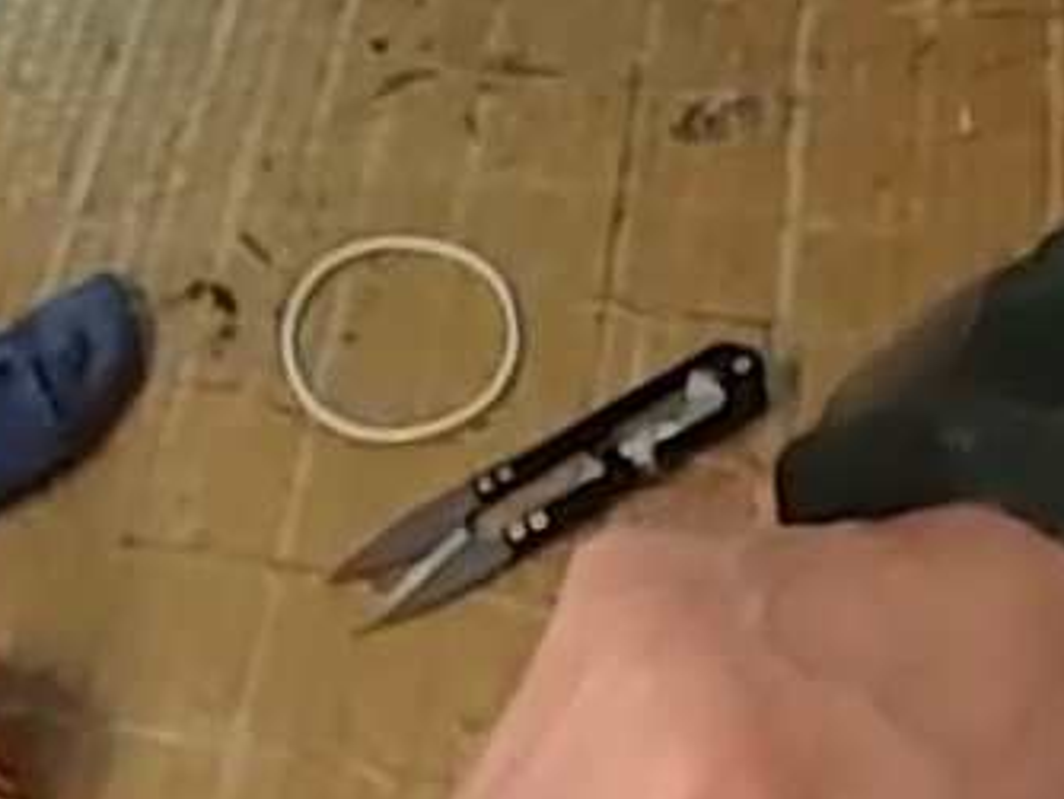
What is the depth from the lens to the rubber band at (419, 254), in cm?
53.8
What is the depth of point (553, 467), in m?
0.510
